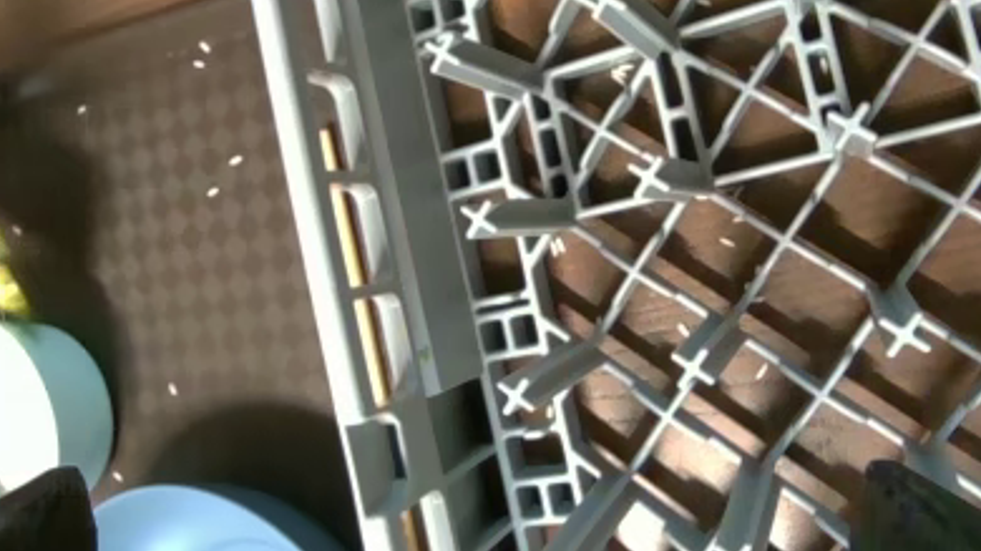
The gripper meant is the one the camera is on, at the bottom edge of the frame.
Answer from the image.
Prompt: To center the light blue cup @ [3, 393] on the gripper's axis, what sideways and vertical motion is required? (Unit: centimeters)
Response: Move 26.2 cm to the left and 19.1 cm down.

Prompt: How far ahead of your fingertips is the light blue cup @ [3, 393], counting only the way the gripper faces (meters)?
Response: Something like 0.293 m.

